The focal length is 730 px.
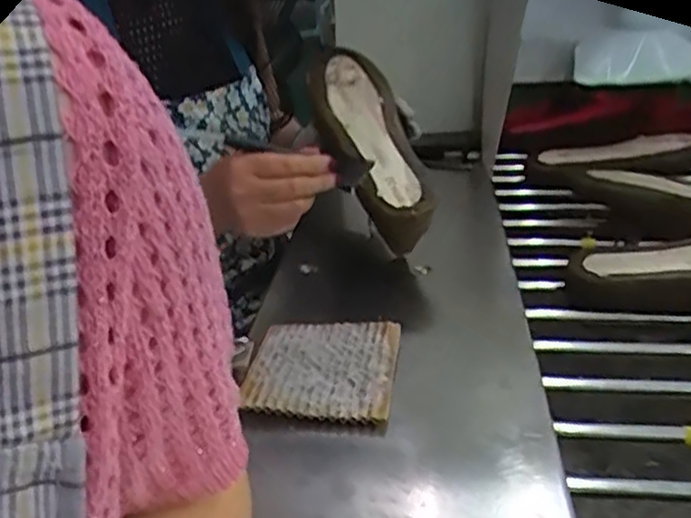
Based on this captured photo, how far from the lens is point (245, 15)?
0.92m

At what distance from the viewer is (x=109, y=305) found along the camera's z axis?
22.1 cm

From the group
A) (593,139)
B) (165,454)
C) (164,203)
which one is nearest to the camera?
(164,203)

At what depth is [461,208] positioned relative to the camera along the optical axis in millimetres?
988

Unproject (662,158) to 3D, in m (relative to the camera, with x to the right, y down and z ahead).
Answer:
(0.453, -0.144, 1.038)

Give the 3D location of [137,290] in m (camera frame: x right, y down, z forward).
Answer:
(-0.068, 0.010, 0.235)

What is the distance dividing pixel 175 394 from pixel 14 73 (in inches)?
5.19

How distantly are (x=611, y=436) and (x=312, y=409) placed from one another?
0.783ft

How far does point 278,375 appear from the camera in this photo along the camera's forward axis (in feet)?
1.83

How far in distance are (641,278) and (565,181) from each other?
0.858 ft

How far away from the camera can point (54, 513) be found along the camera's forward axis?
217 millimetres

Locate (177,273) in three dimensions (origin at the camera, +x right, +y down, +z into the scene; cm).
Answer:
(-5.9, 0.5, 25.3)

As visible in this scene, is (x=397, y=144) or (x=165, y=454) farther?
(x=397, y=144)

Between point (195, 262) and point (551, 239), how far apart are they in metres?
0.70

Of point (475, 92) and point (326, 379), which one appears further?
point (475, 92)

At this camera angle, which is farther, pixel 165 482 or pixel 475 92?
pixel 475 92

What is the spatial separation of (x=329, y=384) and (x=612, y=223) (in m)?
0.48

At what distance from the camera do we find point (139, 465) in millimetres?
276

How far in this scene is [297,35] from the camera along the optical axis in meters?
0.88

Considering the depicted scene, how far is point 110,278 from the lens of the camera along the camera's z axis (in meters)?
0.22

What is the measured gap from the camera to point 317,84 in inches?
30.45

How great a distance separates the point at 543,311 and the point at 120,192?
0.61 m

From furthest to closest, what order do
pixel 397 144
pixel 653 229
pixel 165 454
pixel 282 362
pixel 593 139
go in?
pixel 593 139 > pixel 653 229 > pixel 397 144 > pixel 282 362 > pixel 165 454
